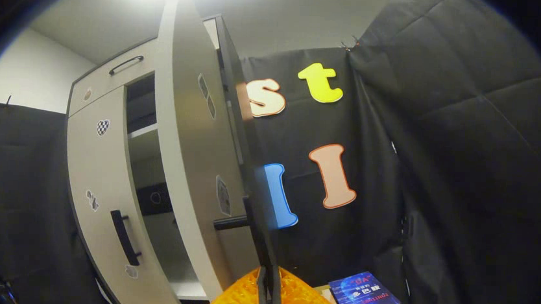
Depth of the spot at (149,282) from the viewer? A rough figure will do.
33 cm
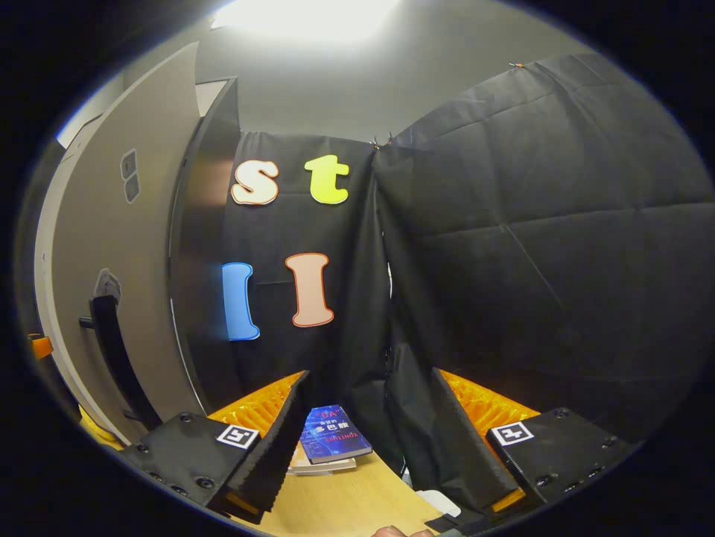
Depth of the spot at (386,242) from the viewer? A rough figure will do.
94 cm
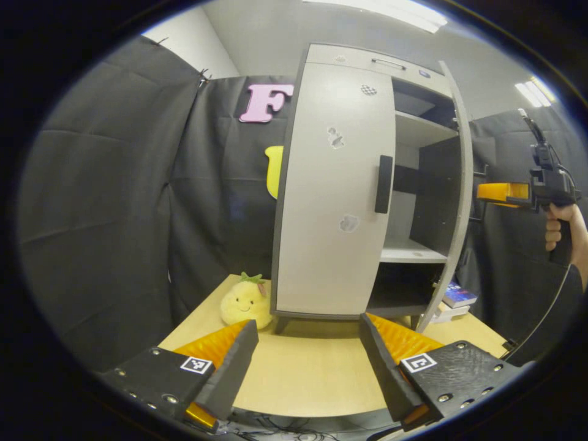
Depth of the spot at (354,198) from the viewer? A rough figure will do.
45 cm
